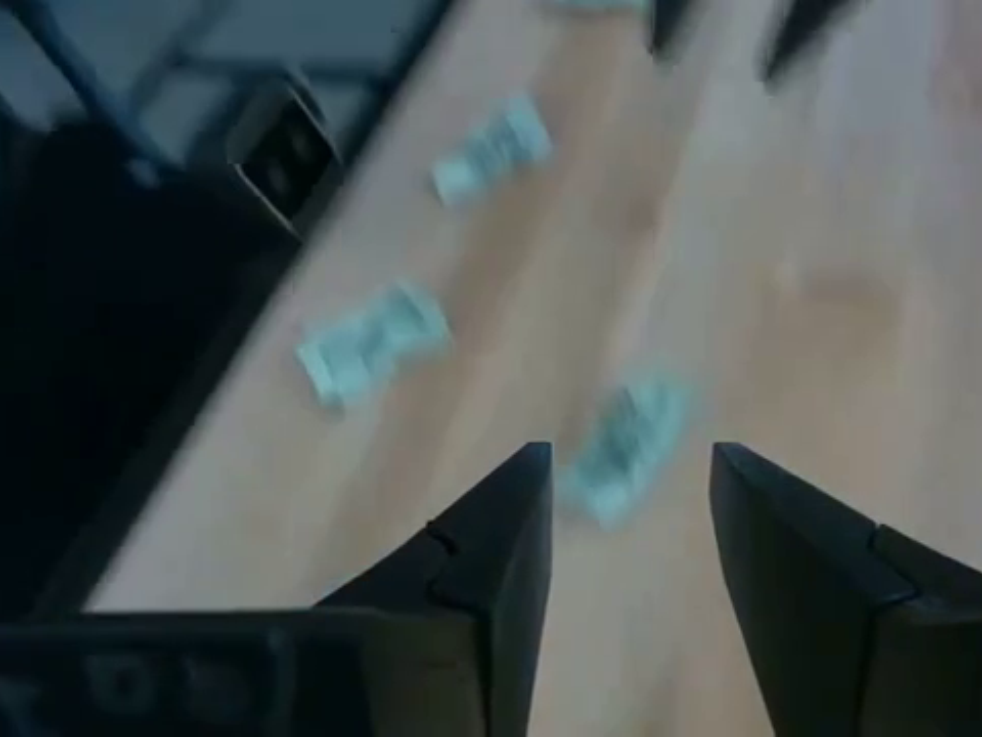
the pale green packet located at [631, 447] aperture needed:
24 mm
the pale green packet located at [631, 447] len:
49 mm
